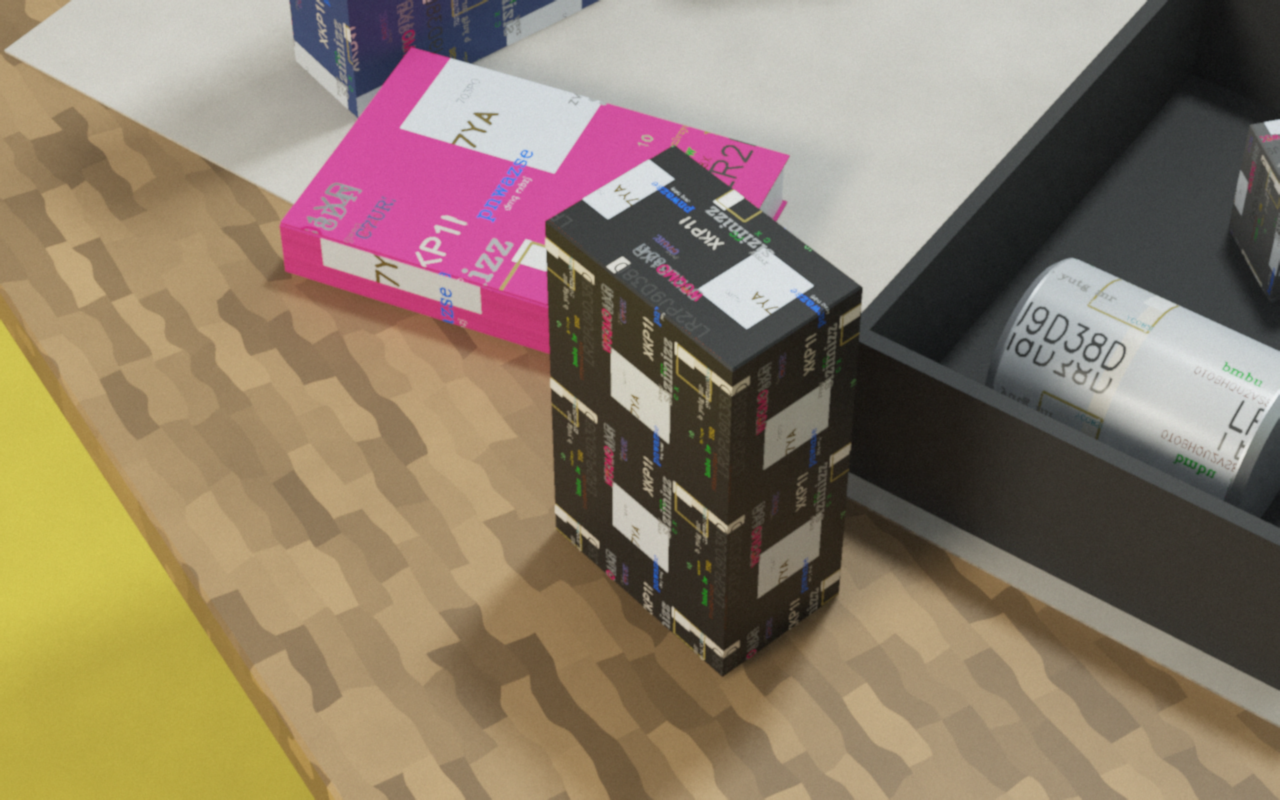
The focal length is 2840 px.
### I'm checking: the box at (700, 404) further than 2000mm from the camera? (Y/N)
N

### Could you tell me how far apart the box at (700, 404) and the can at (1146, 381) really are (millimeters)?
197

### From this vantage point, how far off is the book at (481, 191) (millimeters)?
1204

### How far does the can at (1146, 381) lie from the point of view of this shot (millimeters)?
1069

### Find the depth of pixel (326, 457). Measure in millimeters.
1140

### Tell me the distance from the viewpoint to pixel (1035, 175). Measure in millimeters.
1169

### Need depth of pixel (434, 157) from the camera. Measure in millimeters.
1219

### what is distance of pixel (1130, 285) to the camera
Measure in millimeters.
1105

